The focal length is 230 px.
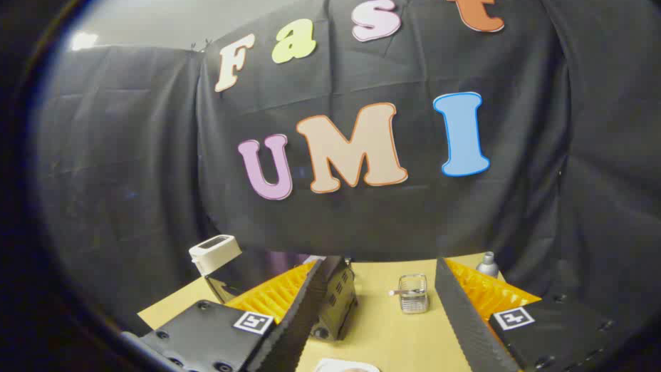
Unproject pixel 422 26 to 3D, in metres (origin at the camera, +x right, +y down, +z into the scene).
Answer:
(0.275, -0.630, 0.572)

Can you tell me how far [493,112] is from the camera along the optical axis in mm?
569

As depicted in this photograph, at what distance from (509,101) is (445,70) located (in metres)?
0.245

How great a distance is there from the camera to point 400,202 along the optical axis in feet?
2.547

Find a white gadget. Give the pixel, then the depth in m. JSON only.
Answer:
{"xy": [216, 251], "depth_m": 0.800}

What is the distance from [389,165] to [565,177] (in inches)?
27.31

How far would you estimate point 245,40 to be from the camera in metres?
0.899

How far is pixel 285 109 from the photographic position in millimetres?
855

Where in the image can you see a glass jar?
[413,293]

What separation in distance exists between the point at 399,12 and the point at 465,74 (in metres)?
0.372

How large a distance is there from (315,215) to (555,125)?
99.0cm

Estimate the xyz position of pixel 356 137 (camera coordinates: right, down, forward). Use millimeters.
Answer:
(83, -186, 761)

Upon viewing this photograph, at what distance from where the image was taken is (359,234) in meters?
0.867

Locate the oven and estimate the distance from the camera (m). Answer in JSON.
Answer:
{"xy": [335, 300], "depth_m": 0.498}

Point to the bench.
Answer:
(408, 345)

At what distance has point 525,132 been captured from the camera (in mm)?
534

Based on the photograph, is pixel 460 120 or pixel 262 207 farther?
pixel 262 207

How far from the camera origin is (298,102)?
32.43 inches

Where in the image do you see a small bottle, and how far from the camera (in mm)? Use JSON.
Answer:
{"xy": [487, 264], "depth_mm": 420}

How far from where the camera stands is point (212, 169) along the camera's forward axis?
3.644 ft

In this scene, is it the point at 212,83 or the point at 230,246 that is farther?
the point at 212,83

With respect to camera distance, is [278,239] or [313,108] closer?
[313,108]
